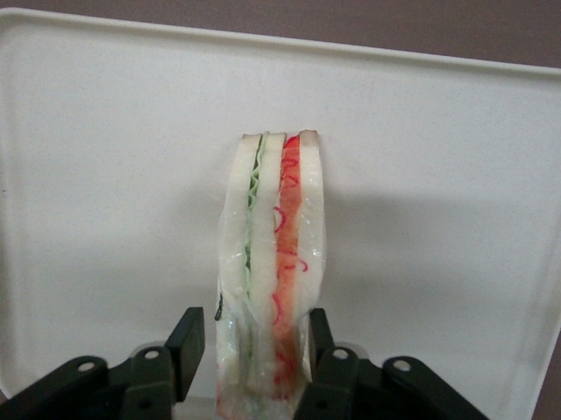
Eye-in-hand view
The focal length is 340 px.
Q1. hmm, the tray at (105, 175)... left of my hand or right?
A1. left

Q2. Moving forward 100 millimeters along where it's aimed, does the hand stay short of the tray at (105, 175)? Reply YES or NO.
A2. NO.

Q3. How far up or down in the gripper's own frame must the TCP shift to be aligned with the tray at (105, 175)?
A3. 68 millimeters up.

